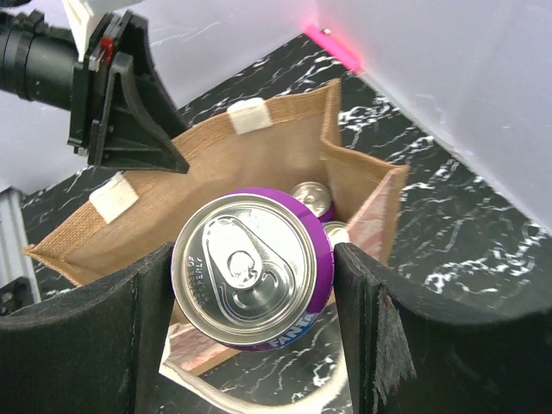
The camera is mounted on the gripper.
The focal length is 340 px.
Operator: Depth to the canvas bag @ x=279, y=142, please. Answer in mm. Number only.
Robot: 383
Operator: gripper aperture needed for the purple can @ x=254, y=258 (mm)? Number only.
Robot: 59
